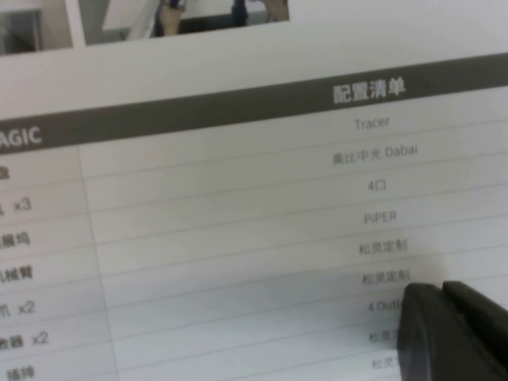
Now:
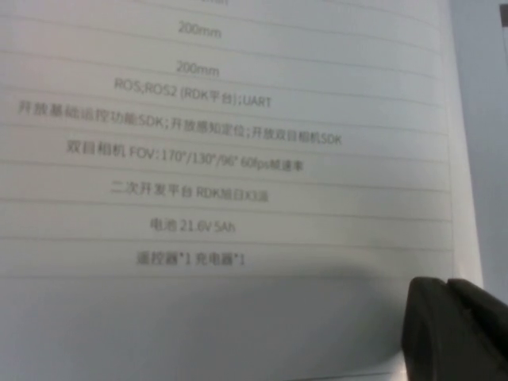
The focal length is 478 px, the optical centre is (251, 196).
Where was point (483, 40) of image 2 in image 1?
out of view
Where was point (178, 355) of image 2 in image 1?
out of view
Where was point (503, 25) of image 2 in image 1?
out of view
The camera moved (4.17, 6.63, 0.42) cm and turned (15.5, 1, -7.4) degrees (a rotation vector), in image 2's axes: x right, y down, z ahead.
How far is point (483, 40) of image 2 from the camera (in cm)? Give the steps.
In image 1: out of view, so can't triangulate
Estimated depth ≈ 15.8 cm
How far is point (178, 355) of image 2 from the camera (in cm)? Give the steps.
In image 1: out of view, so can't triangulate
Estimated depth ≈ 10.8 cm
